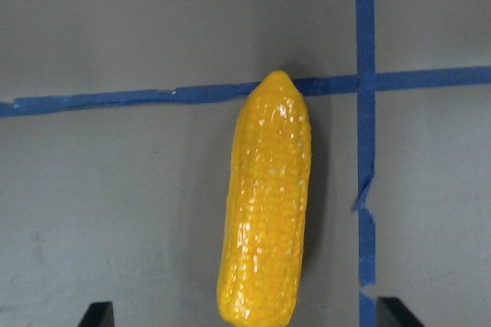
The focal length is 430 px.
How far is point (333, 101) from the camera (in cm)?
22.3
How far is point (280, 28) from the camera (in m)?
0.22
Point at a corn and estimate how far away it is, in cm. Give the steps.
Pixel: (267, 211)
Edge pixels: (226, 199), (307, 207)
Size in the image = sqrt((307 - 226)^2 + (207 - 199)^2) = 81 px
Actual size ≈ 4.0 cm
Depth = focal length * actual size / size in the image = 430 * 4.0 / 81 = 21.2 cm
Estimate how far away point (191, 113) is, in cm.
22.4
